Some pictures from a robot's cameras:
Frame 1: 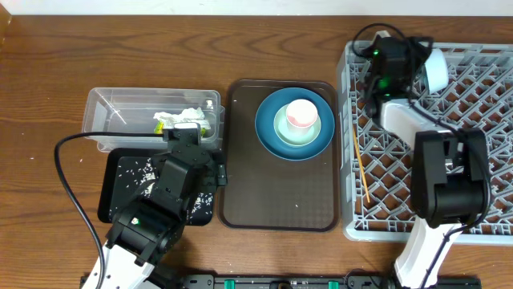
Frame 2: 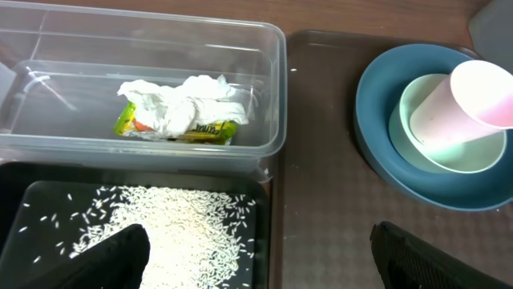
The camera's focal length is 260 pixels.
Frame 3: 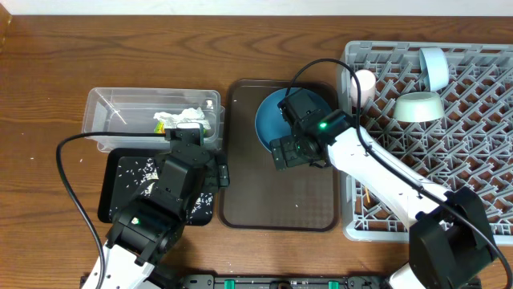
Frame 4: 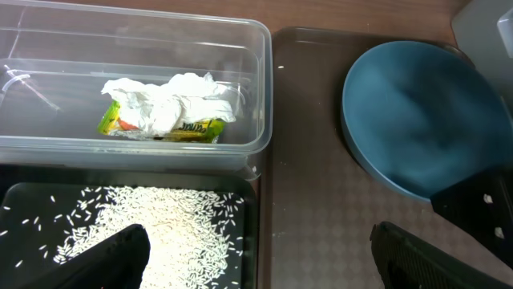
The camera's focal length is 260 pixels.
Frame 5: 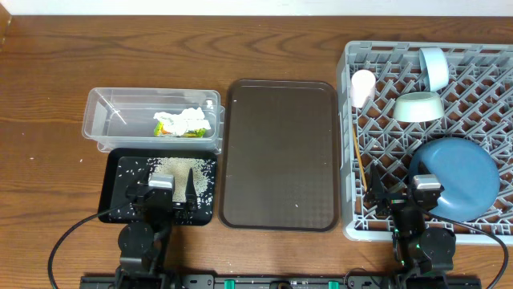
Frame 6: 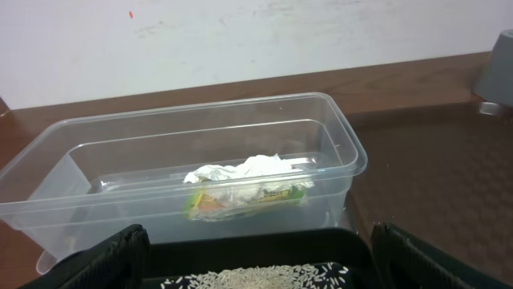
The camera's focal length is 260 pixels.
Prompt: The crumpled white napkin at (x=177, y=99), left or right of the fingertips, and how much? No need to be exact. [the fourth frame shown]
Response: 8 centimeters to the left.

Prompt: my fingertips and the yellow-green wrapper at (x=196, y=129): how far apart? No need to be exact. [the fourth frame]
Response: 20 centimeters.

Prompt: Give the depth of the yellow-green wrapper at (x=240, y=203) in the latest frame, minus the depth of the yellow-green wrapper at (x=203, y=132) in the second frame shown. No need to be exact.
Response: -6 centimeters.

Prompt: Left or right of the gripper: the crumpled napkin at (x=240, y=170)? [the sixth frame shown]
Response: Left.

